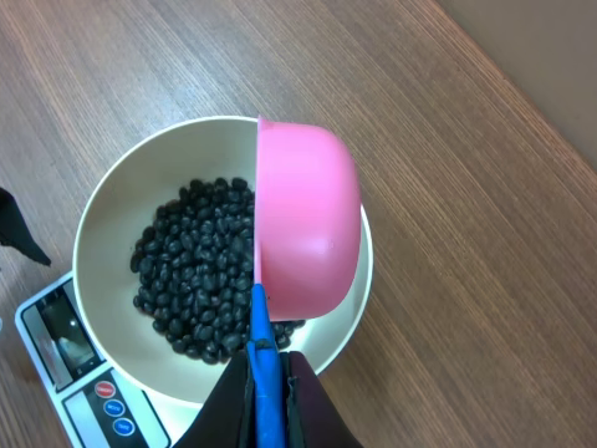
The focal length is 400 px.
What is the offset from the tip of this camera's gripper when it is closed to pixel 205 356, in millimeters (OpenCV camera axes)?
(-53, 50, 161)

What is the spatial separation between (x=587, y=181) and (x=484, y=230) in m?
0.109

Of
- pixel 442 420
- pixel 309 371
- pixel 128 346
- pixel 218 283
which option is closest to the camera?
pixel 309 371

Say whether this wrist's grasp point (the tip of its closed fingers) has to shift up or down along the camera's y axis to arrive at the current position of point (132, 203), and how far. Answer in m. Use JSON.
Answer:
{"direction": "up", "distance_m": 0.048}

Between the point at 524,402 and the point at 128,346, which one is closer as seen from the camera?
the point at 128,346

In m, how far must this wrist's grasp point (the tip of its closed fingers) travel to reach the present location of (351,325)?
0.131

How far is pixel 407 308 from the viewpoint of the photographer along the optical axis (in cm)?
32.6

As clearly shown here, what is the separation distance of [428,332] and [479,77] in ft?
0.800

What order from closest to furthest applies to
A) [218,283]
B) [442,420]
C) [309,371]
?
[309,371] → [218,283] → [442,420]

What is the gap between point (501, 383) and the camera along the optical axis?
315 millimetres

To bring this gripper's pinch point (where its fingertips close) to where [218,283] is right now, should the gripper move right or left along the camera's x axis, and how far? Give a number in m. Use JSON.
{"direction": "left", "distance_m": 0.046}

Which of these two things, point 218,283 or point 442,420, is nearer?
point 218,283

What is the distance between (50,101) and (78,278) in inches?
8.83

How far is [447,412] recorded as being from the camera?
306 mm

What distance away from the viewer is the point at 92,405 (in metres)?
0.270

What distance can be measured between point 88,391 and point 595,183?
0.445 m

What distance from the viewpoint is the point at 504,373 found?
31.7 centimetres

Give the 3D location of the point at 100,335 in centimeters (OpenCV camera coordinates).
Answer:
(-10.7, 6.0, 20.9)

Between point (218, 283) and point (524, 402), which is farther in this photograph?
point (524, 402)

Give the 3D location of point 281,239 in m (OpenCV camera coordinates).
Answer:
(-0.005, 0.005, 0.125)

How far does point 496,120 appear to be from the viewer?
0.379 metres

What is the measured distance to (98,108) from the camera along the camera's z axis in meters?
0.353

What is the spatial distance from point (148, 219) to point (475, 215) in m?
0.265

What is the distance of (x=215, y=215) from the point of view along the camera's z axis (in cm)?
27.9

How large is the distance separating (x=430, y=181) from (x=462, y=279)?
3.42 inches

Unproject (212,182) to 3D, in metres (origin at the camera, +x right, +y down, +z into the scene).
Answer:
(-0.063, -0.030, 0.290)

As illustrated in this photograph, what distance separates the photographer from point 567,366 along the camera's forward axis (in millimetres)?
323
